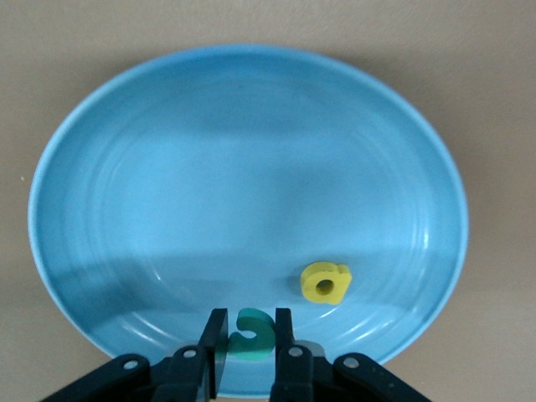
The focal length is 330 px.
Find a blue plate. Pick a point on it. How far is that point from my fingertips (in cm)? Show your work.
Where the fingertips would meet: at (250, 327), depth: about 16.4 cm
Blue plate: at (167, 167), depth: about 15.0 cm
Forward = object depth - fingertip depth = 15.0 - 16.4 = -1.4 cm
Right of the fingertips: about -3.7 cm
Down from the fingertips: about -8.0 cm
Distance = sqrt(forward^2 + right^2 + down^2) = sqrt((-1.4)^2 + (-3.7)^2 + (-8.0)^2) = 8.9 cm
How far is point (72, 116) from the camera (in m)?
0.114
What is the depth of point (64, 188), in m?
0.140
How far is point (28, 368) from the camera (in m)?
0.226
